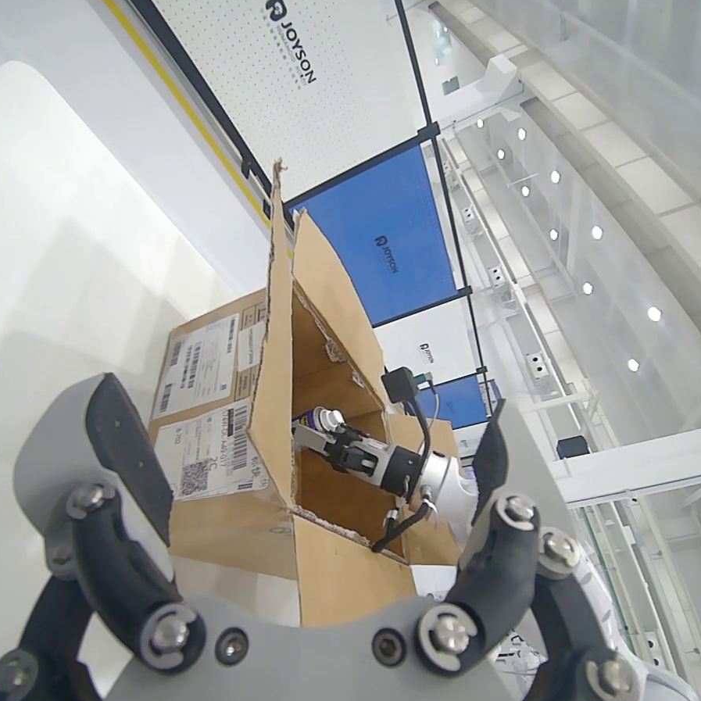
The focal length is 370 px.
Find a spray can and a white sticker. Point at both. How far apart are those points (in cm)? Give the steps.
Spray can: pixel (321, 419), depth ≈ 46.3 cm
White sticker: pixel (206, 456), depth ≈ 30.6 cm
Difference in the image plane ≈ 10.0 cm
Depth difference = 46.3 − 30.6 = 15.7 cm
Distance = √(difference in the image plane² + depth difference²) = √(10.0² + 15.7²) = 18.6 cm
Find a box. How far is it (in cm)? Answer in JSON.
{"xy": [300, 330], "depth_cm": 44.1}
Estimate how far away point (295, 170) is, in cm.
229.7
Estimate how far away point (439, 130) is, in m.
2.134
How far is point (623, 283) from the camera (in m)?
5.872
